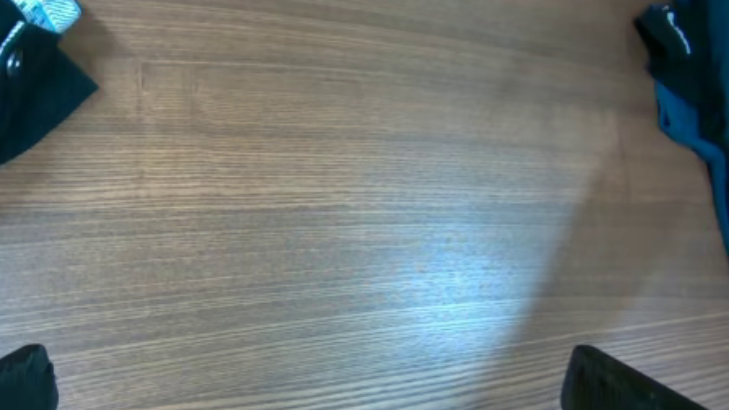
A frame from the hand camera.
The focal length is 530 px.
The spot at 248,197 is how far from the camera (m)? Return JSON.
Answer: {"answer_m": 0.360}
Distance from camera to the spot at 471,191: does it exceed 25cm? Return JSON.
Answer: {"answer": true}
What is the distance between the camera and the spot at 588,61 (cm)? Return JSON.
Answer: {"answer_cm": 57.1}
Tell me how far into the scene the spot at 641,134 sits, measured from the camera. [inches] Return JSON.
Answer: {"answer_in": 23.3}
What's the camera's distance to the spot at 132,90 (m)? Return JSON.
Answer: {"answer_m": 0.334}
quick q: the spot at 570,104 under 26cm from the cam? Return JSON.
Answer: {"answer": false}
